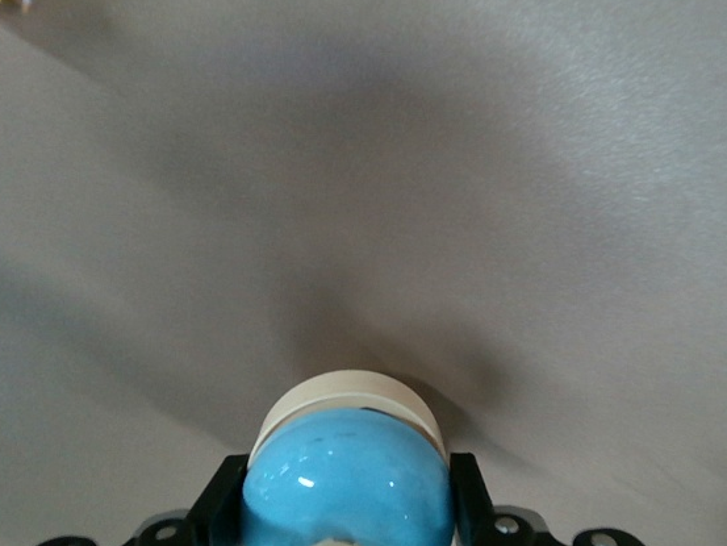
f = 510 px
<question>Let me know the depth of the point at (469, 78).
[1] 0.072m [2] 0.129m</question>
<answer>[2] 0.129m</answer>
<question>In this picture, how far from the camera is the point at (512, 98)?
[1] 0.041m [2] 0.128m [3] 0.072m [4] 0.228m</question>
<answer>[2] 0.128m</answer>
<question>Check which of the point at (434, 1) and the point at (263, 329) is farther from the camera.
[1] the point at (434, 1) [2] the point at (263, 329)</question>
<answer>[2] the point at (263, 329)</answer>
<question>Please report the distance between the lens and the point at (517, 101).
[1] 0.075m [2] 0.128m</question>
<answer>[2] 0.128m</answer>
